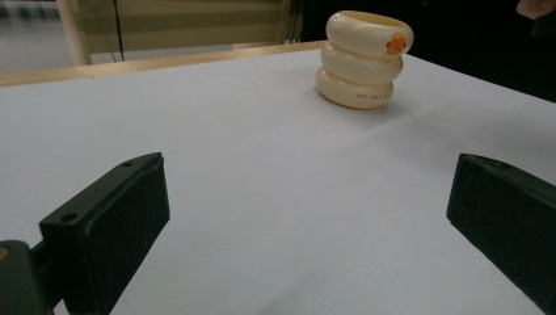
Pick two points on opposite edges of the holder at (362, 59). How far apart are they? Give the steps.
Physical size ≈ 9.7 cm
Opposite edges: (321, 50), (401, 70)
Size in pixels = √((401 - 321)² + (70 - 50)²) = 82 px
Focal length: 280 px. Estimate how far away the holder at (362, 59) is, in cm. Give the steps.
Distance = focal length · physical size / size in pixels = 280 · 9.7 / 82 = 33.1 cm
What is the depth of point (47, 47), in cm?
215.4
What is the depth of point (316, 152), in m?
0.268
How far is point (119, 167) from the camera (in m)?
0.080
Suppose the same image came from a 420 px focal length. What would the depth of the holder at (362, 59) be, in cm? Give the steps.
Distance = focal length · physical size / size in pixels = 420 · 9.7 / 82 = 49.7 cm
